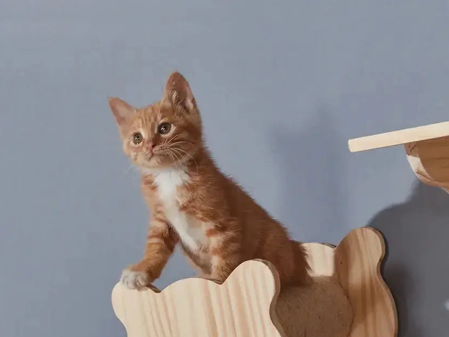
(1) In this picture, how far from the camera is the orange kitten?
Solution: 1.15 m
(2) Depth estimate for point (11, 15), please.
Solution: 1.54 m
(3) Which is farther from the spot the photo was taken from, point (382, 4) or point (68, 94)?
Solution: point (68, 94)
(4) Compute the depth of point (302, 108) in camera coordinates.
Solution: 1.35 m
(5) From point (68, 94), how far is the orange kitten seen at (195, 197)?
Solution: 0.43 m
